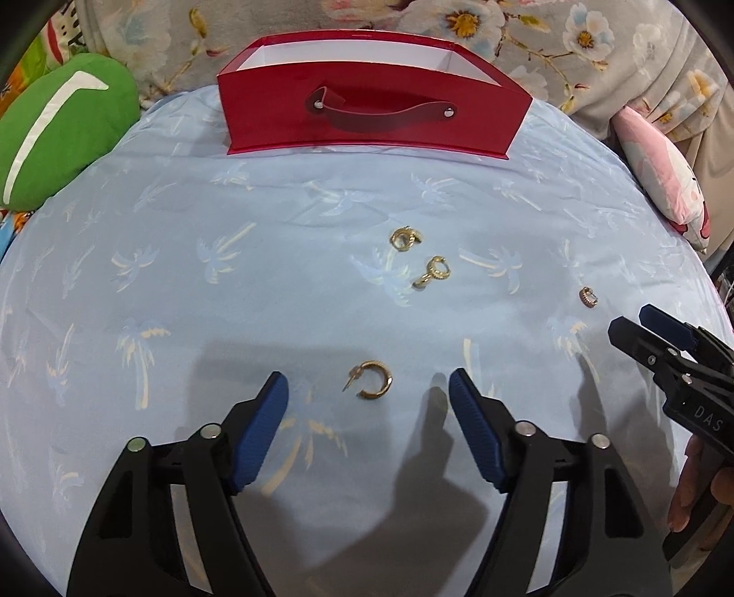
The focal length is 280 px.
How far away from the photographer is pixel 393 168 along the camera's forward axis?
0.767 ft

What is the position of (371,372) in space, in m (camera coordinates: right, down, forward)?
(0.002, 0.035, 0.129)

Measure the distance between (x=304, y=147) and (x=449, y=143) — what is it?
0.157m

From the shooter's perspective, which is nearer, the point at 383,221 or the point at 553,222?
the point at 383,221

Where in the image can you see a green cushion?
(55, 142)

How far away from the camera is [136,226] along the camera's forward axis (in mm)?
173

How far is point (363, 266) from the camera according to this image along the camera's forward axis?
16.5 cm

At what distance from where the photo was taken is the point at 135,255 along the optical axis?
15.6 centimetres

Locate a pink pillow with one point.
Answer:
[661,174]

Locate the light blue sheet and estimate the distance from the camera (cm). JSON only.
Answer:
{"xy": [183, 299], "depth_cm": 14.1}

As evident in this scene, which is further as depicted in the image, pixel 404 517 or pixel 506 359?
pixel 506 359

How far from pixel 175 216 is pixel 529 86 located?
28.14 inches

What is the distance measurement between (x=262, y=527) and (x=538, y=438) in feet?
0.363

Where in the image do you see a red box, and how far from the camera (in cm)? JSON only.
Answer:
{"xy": [367, 115], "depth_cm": 20.0}

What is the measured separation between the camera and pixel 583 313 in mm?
162

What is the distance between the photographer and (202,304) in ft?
0.461

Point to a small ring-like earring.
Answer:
(589, 297)

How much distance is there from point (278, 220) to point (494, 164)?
243 mm

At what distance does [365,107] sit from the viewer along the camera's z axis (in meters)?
0.226

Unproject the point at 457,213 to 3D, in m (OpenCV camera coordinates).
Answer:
(0.070, -0.066, 0.206)

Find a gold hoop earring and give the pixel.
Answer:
(373, 378)

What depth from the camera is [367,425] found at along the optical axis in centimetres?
11.5

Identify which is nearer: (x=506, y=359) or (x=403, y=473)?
(x=403, y=473)
